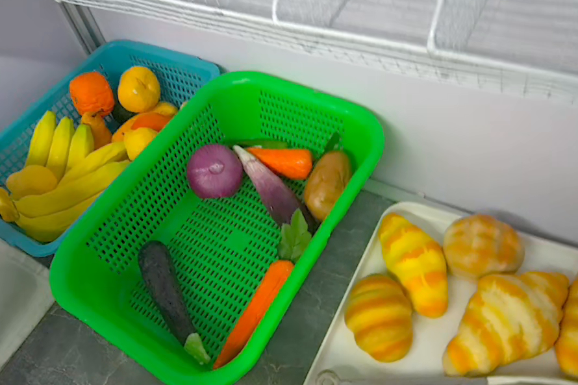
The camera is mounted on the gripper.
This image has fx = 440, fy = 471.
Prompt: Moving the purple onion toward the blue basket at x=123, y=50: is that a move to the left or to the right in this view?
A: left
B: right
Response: A

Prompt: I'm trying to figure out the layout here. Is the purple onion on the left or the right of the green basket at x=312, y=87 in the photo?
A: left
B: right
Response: A

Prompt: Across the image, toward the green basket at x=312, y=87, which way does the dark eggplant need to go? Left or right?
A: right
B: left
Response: A

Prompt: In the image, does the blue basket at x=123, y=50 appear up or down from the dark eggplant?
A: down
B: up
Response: B

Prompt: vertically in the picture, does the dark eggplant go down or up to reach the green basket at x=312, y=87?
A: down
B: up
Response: B

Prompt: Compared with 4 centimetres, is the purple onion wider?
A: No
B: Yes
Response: B

